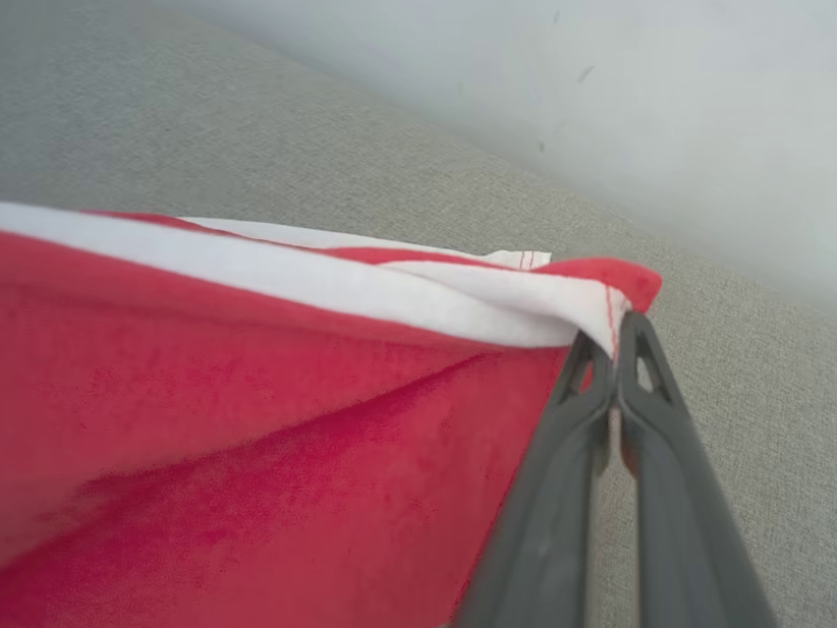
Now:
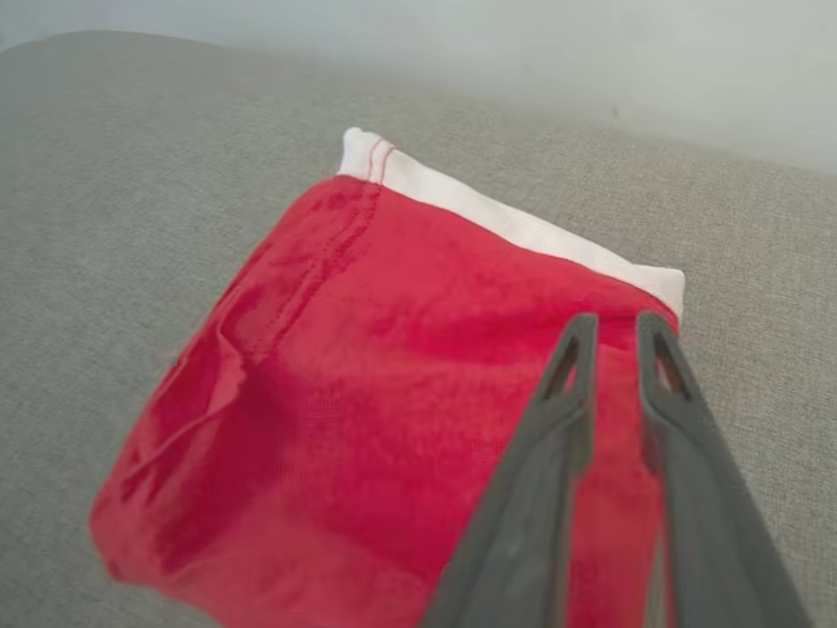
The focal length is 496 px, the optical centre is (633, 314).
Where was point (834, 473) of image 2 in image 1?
[607, 608]
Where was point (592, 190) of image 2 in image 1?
[455, 238]
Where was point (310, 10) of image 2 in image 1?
out of view
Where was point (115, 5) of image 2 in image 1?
out of view
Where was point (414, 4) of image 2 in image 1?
out of view
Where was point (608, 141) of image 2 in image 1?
[496, 185]
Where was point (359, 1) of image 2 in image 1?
out of view
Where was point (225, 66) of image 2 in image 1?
[105, 12]
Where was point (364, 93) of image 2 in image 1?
[245, 75]
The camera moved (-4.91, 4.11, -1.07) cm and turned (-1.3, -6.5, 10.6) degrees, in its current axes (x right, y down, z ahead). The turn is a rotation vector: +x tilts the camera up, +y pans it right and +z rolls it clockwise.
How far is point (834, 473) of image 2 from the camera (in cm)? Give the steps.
Match in image 1: (607, 608)
Lens distortion: small
Without the rotation = (607, 608) rotated by (1.3, 6.5, -10.6) degrees = (716, 590)
Shift in x = 716 - 834 = -118 px
Pixels from centre = 716 - 633 = 83 px
Depth = (focal length * move right - pixels from centre * move ahead) / shift = (496 * (-4.91) - 83 * (-1.07)) / (-118) = (-2435.36 - (-88.81)) / (-118) = -2346.55 / (-118) = 19.9 cm
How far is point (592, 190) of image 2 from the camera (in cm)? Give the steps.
Match in image 1: (455, 238)
Lens distortion: small
Without the rotation = (455, 238) rotated by (1.3, 6.5, -10.6) degrees = (504, 257)
Shift in x = 504 - 592 = -88 px
Pixels from centre = 504 - 633 = -129 px
Depth = (focal length * move right - pixels from centre * move ahead) / shift = (496 * (-4.91) - (-129) * (-1.07)) / (-88) = (-2435.36 - 138.03) / (-88) = -2573.39 / (-88) = 29.2 cm
